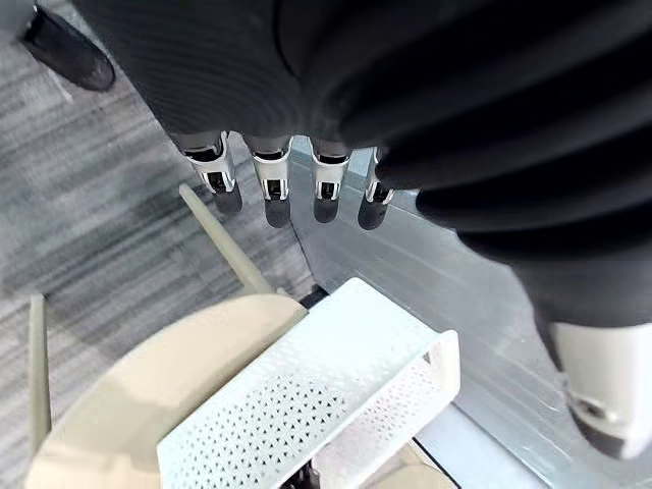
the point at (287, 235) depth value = 96.5 cm
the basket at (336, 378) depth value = 31.4 cm
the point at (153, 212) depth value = 74.0 cm
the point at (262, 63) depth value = 7.0 cm
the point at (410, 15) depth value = 5.0 cm
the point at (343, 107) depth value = 7.2 cm
